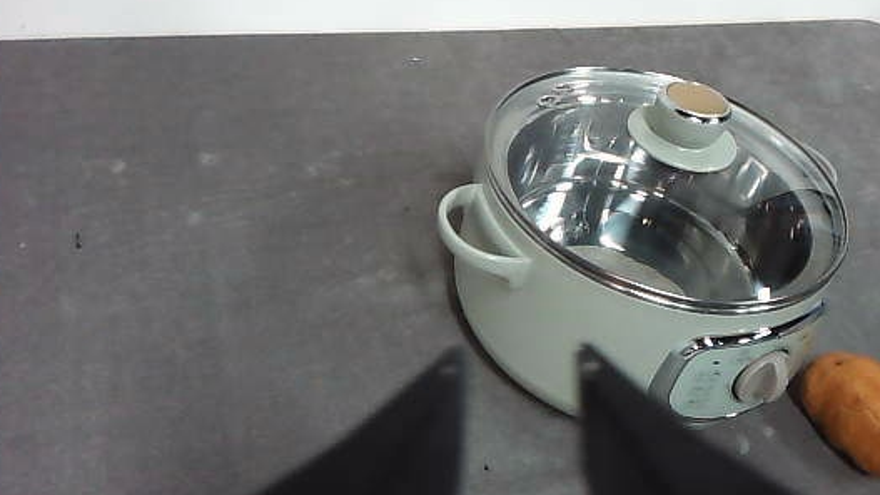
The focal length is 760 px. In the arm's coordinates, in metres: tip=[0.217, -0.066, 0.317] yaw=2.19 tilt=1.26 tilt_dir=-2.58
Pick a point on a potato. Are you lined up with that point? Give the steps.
Potato: at (864, 408)
Going straight down, the gripper lands: below the image
Gap right in the image ~ 0.271 m
Gap up in the image ~ 0.220 m
Image right, in the arm's axes = (cos(yaw), sin(yaw)) = (cos(2.19), sin(2.19)) = (-0.580, 0.814)
Image up, in the arm's axes = (-sin(yaw), cos(yaw)) = (-0.814, -0.580)
Move = gap right * image right + gap up * image up = 0.271 * (-0.580, 0.814) + 0.220 * (-0.814, -0.580) = (-0.336, 0.093) m
Target = tip + move = (0.217, -0.066) + (-0.336, 0.093) = (-0.119, 0.027) m
Distance to move = sqrt((-0.336)**2 + 0.093**2) = 0.349 m
Lined up (within 0.02 m)? 0.349 >= 0.02, so no
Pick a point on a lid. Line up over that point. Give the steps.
Lid: at (618, 189)
Going straight down, the gripper lands: below the image
Gap right in the image ~ 0.116 m
Gap up in the image ~ 0.374 m
Image right, in the arm's axes = (cos(yaw), sin(yaw)) = (cos(2.19), sin(2.19)) = (-0.580, 0.814)
Image up, in the arm's axes = (-sin(yaw), cos(yaw)) = (-0.814, -0.580)
Move = gap right * image right + gap up * image up = 0.116 * (-0.580, 0.814) + 0.374 * (-0.814, -0.580) = (-0.372, -0.122) m
Target = tip + move = (0.217, -0.066) + (-0.372, -0.122) = (-0.155, -0.188) m
Distance to move = sqrt((-0.372)**2 + (-0.122)**2) = 0.391 m
Lined up before moving (within 0.02 m)? 0.391 >= 0.02, so no
